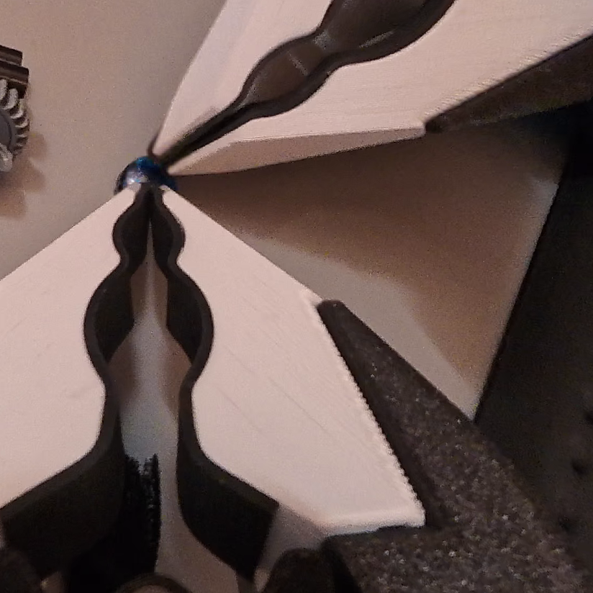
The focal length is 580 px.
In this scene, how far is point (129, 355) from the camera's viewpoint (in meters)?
0.147

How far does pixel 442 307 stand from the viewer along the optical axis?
0.775ft

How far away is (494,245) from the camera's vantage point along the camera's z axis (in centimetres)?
26.8

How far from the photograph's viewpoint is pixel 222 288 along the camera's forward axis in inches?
3.89

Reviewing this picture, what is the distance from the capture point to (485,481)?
77 millimetres

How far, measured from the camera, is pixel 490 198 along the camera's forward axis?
10.80 inches

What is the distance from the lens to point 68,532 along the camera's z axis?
0.068 metres

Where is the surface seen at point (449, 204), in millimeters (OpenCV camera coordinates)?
(57, -39, 254)

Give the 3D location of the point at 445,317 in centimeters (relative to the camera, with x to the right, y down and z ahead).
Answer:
(5.1, 0.6, 23.6)

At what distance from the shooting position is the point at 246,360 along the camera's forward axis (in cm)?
8.6

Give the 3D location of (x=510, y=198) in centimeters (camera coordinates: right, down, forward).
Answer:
(8.9, -4.6, 28.5)

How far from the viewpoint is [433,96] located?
0.141m
